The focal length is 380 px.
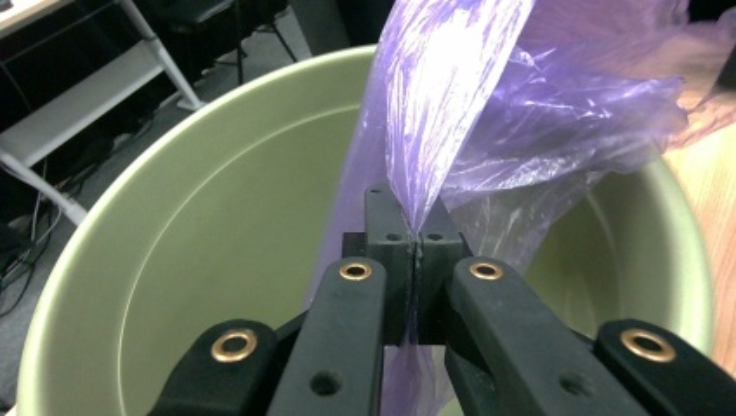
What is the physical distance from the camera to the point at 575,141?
11.2 cm

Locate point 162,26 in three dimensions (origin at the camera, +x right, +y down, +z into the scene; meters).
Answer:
(-0.983, -0.868, 1.784)

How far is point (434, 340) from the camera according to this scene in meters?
0.086

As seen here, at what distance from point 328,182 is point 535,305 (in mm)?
193

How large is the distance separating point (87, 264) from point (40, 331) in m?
0.030

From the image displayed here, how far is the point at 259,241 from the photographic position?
0.234 metres

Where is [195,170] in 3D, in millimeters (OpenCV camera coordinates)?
(-92, -20, 199)

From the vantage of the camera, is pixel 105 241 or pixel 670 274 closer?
pixel 670 274

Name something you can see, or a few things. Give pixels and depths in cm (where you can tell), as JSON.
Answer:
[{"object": "bag", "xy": [485, 111]}, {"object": "bin", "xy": [174, 200], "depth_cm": 19.2}]

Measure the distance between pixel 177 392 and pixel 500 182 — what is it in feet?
0.302

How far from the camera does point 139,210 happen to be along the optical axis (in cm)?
17.6

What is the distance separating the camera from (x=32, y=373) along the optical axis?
0.386 ft

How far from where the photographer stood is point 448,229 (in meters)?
0.086

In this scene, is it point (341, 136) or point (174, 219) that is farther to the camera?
point (341, 136)

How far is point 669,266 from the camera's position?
103mm

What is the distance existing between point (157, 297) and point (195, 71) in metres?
2.167

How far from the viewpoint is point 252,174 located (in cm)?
22.2

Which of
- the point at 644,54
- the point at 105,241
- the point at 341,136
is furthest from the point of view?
the point at 341,136
